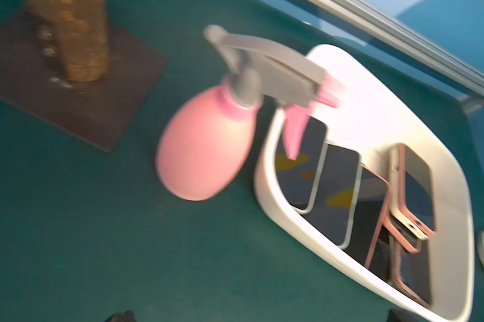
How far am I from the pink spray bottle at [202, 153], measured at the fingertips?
14.5 centimeters
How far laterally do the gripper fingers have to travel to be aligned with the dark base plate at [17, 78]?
left 23.3 centimeters
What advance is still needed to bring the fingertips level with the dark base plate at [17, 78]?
19.2 centimeters
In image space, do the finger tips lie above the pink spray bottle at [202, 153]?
no
